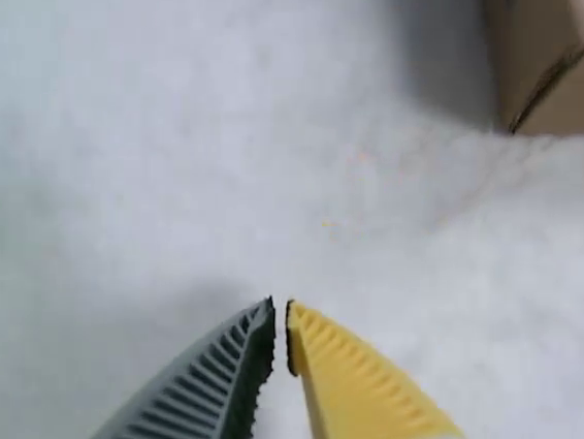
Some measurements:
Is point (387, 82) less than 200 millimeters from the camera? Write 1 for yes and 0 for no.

1

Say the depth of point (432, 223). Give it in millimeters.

150 millimeters

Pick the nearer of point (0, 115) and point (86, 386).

point (86, 386)

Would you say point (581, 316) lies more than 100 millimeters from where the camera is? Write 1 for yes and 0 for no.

1

